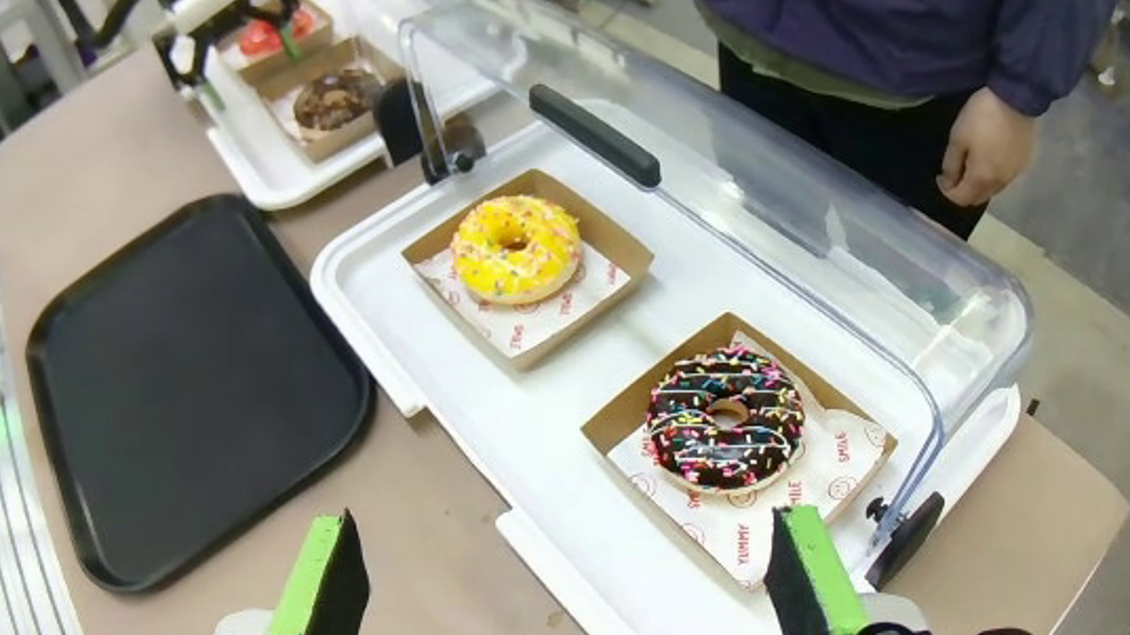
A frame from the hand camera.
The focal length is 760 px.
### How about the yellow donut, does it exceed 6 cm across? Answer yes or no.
Yes

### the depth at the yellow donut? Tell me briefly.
The yellow donut sits about 55.5 cm away.

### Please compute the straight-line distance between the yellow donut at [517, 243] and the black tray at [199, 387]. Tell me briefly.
Close to 27.5 cm.

